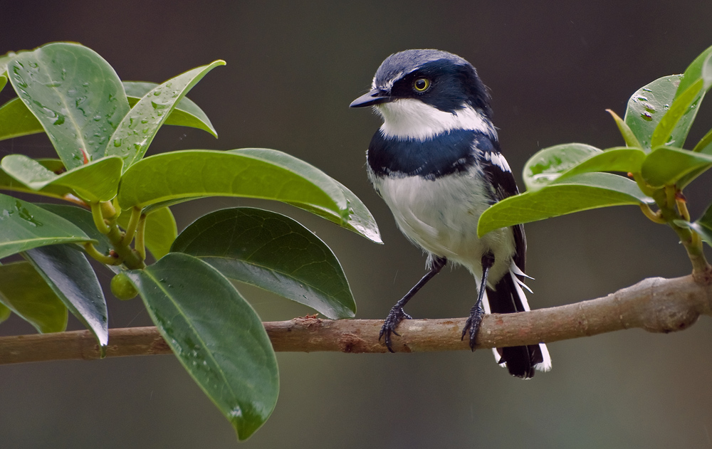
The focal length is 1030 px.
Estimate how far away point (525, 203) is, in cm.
17.5
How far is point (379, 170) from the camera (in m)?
0.271
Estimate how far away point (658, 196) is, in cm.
17.6
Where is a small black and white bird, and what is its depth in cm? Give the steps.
Position in the image: (448, 186)
Opposite edges: (405, 53), (513, 374)
Apparent span = sqrt((513 - 405)^2 + (374 - 53)^2) = 339 px
Real span: about 9.0 cm
Depth = focal length * real span / apparent span = 1030 * 9.0 / 339 = 27.3 cm
